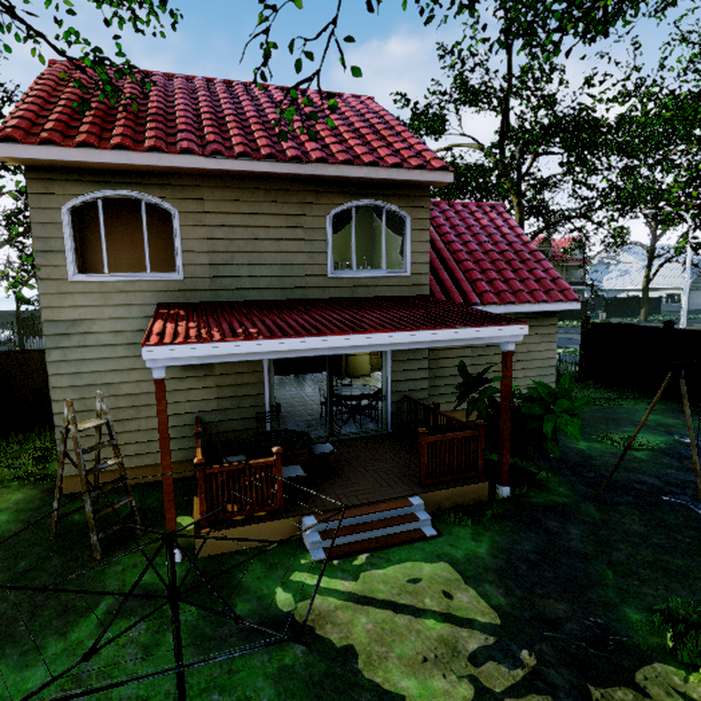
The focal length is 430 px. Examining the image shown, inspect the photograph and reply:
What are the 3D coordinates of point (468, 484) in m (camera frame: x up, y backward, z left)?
(-2.35, -7.63, -2.05)

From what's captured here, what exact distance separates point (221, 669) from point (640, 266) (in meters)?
71.0

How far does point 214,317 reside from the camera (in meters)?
7.04

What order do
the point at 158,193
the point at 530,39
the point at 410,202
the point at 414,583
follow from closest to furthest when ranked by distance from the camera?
the point at 414,583 → the point at 530,39 → the point at 158,193 → the point at 410,202

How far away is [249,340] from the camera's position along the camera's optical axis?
5.75 meters

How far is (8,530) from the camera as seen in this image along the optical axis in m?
6.73

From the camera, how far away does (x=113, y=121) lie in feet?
26.1

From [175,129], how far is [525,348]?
1060 centimetres

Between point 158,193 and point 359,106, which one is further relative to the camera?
point 359,106

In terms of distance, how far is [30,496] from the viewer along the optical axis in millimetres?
7867

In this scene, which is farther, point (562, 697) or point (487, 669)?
point (487, 669)

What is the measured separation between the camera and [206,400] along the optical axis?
8.74 m

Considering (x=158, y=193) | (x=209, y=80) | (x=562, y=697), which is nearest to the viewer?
(x=562, y=697)

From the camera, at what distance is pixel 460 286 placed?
461 inches

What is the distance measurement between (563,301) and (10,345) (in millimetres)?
38752

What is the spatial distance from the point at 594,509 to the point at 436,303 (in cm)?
467

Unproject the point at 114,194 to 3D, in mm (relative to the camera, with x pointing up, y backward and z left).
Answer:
(2886, -7655, 4379)

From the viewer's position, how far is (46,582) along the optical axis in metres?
5.51

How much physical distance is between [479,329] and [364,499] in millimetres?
3339

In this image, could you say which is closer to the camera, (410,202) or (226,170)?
(226,170)

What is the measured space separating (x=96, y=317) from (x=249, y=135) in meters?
4.80

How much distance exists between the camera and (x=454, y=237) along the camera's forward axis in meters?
13.2

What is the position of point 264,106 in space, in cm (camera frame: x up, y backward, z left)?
(593, -1027, 212)
